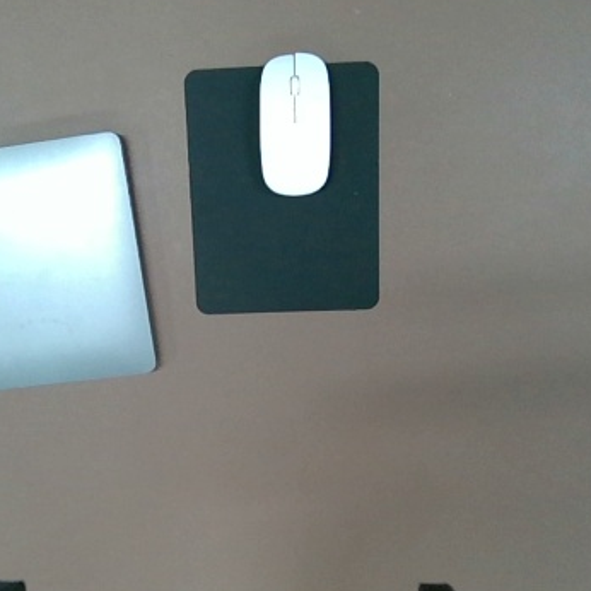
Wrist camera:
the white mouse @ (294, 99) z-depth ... 54.3 cm
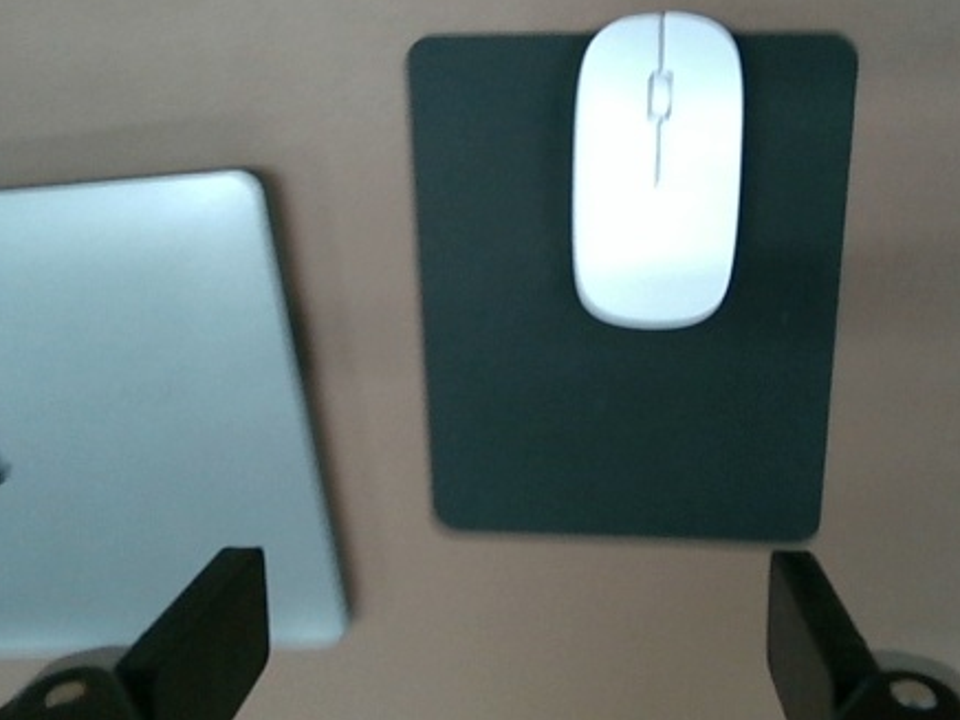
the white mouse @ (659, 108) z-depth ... 29.5 cm
